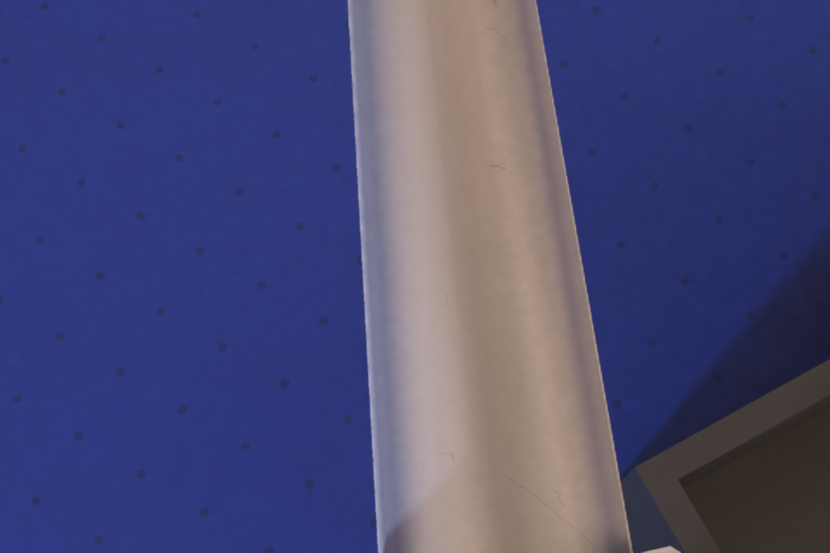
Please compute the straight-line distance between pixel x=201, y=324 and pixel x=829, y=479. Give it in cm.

35.9 centimeters

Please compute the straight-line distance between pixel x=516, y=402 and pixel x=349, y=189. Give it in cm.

57.6 centimeters

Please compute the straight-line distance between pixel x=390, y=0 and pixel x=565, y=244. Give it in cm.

7.5 centimeters

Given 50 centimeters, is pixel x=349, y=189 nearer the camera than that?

nope

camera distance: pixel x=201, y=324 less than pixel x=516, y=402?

nope

